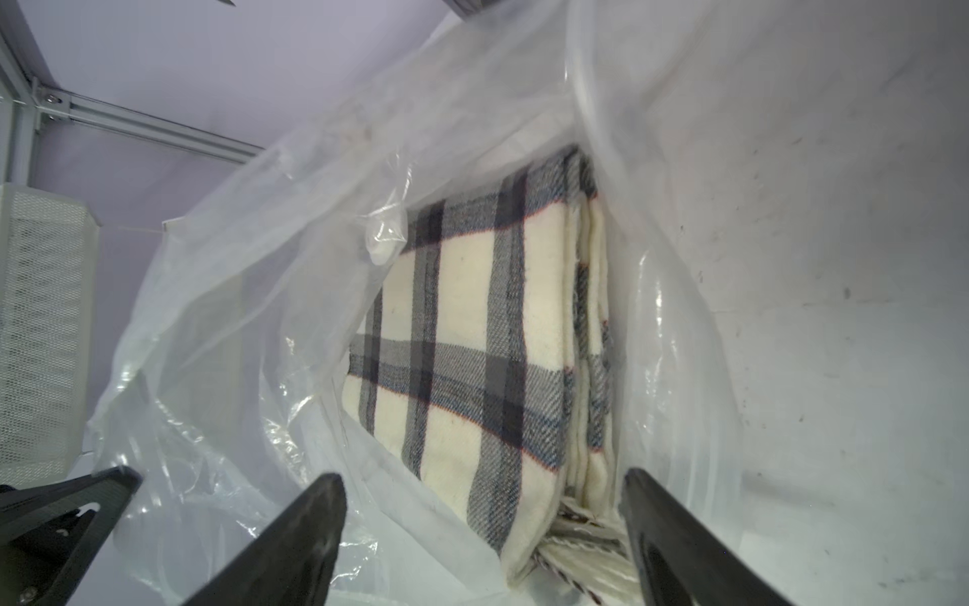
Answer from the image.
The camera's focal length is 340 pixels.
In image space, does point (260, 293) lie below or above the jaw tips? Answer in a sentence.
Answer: In the 2D image, point (260, 293) is above the jaw tips.
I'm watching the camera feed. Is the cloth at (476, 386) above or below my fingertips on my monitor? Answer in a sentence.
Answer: In the picture, the cloth at (476, 386) is above the fingertips.
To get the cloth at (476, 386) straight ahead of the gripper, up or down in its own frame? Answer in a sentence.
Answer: In the gripper's frame, the vertical direction toward the cloth at (476, 386) is down.
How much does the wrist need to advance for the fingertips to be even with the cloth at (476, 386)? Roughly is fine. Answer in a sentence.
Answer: Counting only the direction the gripper points, the cloth at (476, 386) is ahead of the jaw tips by 5 inches.
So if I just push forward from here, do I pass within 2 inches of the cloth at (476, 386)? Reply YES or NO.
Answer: NO
